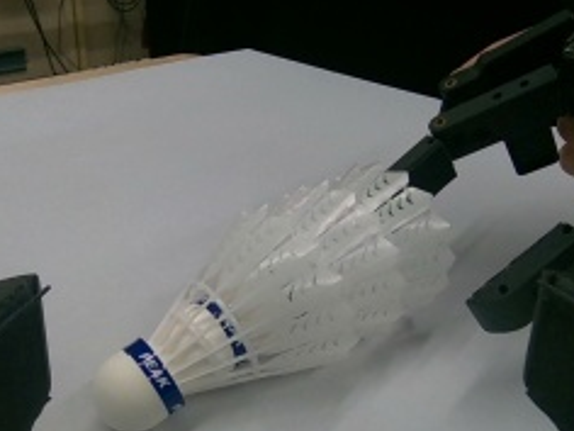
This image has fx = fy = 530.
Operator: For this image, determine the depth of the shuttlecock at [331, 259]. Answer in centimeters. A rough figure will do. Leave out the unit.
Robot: 17
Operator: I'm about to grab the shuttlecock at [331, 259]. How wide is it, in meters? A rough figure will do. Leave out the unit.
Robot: 0.05
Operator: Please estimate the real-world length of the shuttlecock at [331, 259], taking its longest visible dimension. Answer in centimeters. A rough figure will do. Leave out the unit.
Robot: 13
